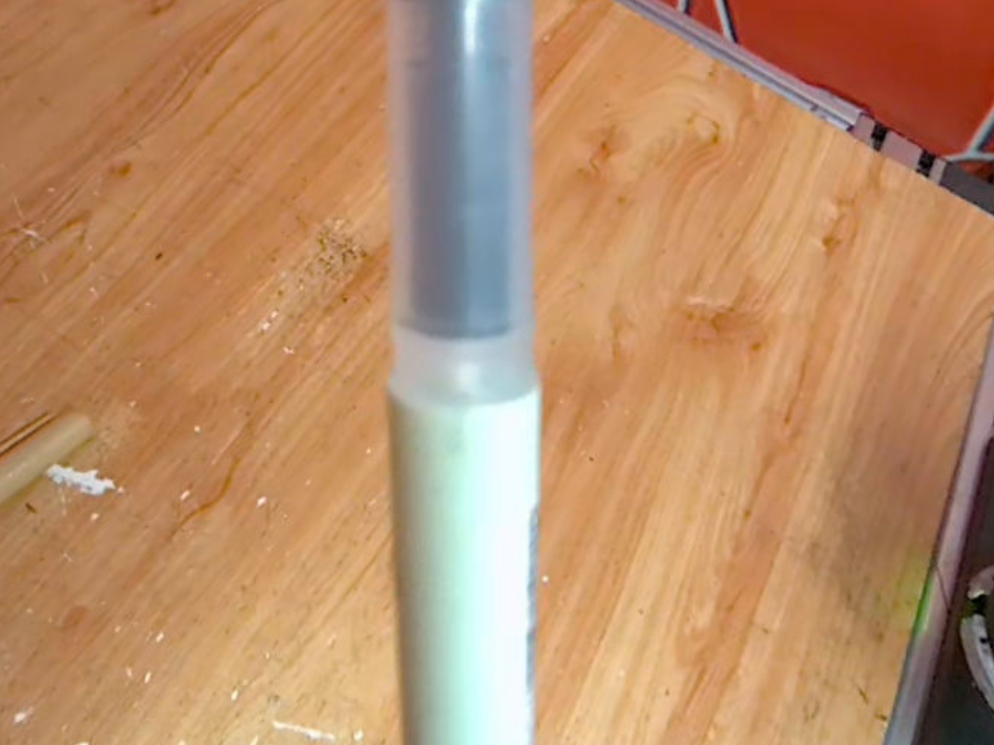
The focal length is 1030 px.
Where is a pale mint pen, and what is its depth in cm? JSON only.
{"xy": [443, 652], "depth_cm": 8.3}
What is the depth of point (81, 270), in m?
0.415
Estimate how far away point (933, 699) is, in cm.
38.9
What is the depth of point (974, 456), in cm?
46.1
